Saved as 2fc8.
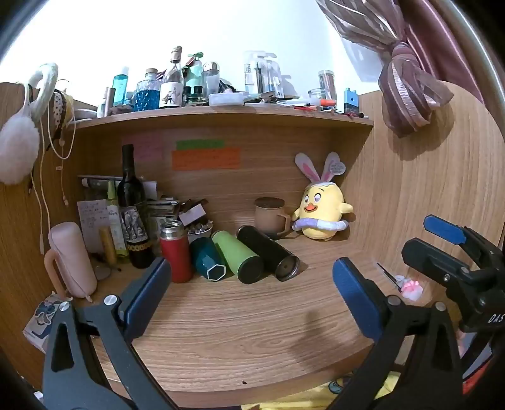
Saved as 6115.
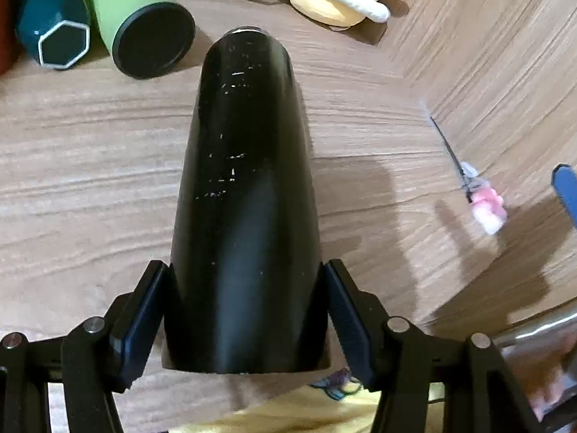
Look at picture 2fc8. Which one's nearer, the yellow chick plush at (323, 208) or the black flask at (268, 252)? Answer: black flask
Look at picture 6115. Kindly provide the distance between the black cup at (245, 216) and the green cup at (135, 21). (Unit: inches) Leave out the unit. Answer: 6.1
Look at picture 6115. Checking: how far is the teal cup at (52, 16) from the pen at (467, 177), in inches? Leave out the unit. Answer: 16.9
